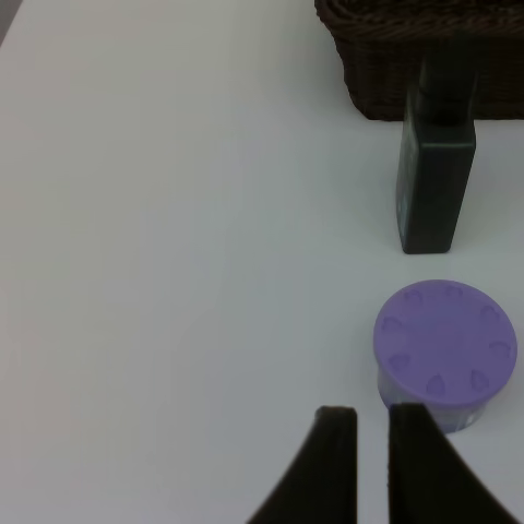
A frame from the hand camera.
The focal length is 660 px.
<question>Find the left/right offset of the purple-lidded tub at x=444, y=341 relative to the tips of the gripper. (Unit: inches)</question>
<answer>right 1.8</answer>
<question>Does the bottle at x=438, y=147 lie on the left-hand or right-hand side of the gripper?</question>
<answer>right</answer>
<question>how much further does the gripper need to advance to be level with the purple-lidded tub at x=444, y=341
(Unit: inches)</question>
<answer>8.1</answer>
